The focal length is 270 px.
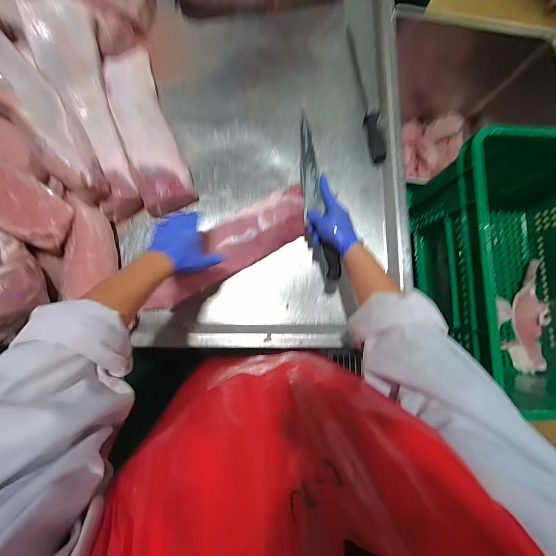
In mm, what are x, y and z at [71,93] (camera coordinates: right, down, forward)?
(-474, -423, 616)

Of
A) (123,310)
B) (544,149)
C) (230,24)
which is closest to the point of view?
(123,310)

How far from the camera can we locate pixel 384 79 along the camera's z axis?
0.691 metres

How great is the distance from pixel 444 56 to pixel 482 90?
22.6 centimetres

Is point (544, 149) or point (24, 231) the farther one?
point (544, 149)

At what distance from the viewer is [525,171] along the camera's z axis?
0.703 m

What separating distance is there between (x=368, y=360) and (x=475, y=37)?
145.8cm

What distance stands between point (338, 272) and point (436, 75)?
1.353 m

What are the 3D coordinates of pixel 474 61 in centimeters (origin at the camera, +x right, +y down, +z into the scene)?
(83.3, -91.6, 113.6)

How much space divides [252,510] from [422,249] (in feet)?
2.133

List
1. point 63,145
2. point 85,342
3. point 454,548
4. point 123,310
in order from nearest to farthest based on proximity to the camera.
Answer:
1. point 454,548
2. point 85,342
3. point 123,310
4. point 63,145

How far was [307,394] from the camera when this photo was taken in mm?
315

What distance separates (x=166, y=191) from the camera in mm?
601

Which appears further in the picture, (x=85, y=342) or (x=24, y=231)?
(x=24, y=231)

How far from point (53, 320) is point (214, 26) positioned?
0.875m

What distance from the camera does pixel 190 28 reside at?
743 millimetres

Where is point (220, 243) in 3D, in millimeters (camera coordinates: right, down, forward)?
(-123, -74, 579)

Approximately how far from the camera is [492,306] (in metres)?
0.464

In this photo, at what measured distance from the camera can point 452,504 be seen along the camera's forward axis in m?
0.188

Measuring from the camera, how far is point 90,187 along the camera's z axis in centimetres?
53.7

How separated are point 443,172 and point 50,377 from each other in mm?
744

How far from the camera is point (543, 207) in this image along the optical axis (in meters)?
0.687

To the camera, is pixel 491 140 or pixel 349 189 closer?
pixel 349 189
